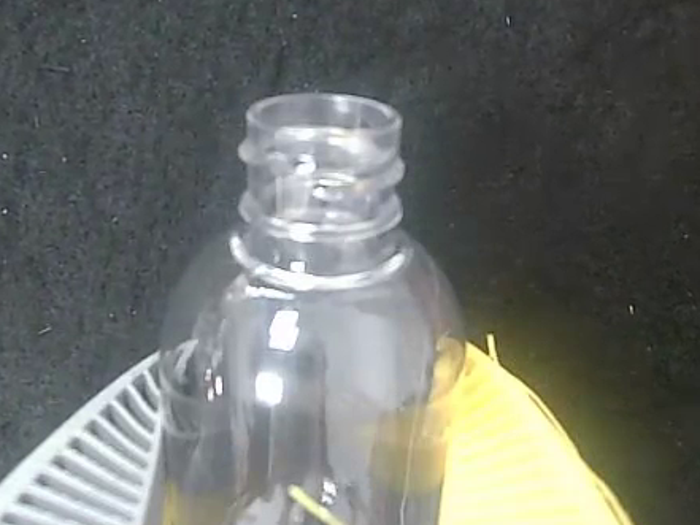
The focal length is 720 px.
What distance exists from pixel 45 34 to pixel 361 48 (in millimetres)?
77

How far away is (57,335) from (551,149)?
0.128 meters

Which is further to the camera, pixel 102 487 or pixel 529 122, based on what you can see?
pixel 529 122

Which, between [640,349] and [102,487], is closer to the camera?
[102,487]

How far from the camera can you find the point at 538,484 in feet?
0.314

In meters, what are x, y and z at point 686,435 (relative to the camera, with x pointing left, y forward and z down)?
(-0.080, 0.179, 0.041)

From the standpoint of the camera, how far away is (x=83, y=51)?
17.2 cm

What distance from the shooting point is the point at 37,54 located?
0.172m

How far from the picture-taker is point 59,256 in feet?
0.573

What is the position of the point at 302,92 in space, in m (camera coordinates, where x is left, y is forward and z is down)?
(0.012, 0.174, -0.041)

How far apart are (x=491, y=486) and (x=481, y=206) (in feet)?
0.300

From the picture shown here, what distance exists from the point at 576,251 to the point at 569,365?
2.8 centimetres

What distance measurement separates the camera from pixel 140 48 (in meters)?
0.172

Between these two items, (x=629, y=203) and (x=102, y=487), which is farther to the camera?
(x=629, y=203)

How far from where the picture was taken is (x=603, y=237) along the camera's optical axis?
0.177 metres

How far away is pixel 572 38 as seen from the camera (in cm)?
17.5

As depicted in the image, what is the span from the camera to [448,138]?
0.175m

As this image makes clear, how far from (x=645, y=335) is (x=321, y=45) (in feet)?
0.342

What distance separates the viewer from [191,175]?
6.87 inches

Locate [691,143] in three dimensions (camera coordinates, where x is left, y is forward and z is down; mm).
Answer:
(-81, 177, -28)

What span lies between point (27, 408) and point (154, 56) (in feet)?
0.303
